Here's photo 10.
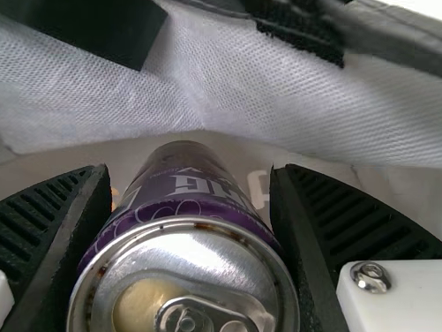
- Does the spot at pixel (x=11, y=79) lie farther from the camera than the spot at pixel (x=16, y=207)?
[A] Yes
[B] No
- A
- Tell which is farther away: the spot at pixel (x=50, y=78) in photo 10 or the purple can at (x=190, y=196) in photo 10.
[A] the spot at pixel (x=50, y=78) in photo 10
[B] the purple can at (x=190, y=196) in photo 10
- A
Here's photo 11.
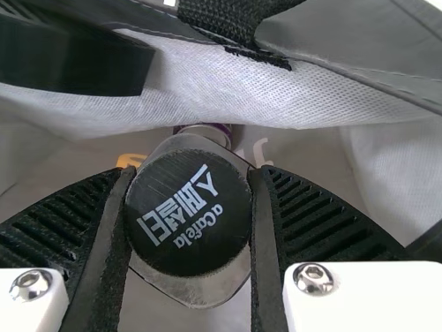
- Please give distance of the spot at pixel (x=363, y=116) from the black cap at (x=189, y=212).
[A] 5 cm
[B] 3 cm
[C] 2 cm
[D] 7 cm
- D
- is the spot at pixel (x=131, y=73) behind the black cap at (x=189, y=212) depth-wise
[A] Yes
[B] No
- A
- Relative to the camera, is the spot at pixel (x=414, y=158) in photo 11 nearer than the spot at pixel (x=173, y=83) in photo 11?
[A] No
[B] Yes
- B
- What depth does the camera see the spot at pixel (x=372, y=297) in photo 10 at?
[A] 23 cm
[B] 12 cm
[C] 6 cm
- C
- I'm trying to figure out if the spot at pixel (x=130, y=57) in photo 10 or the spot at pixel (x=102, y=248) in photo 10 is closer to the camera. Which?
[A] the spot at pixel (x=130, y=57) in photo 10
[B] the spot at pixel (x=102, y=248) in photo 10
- B
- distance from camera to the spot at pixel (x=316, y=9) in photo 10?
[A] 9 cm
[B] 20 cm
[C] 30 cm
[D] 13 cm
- A
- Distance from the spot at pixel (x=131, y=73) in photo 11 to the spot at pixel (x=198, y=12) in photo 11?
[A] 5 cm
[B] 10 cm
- A
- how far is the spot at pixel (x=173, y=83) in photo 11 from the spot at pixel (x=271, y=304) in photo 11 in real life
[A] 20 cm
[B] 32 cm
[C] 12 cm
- C
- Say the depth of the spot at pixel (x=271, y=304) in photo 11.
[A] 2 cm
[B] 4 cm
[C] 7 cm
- C
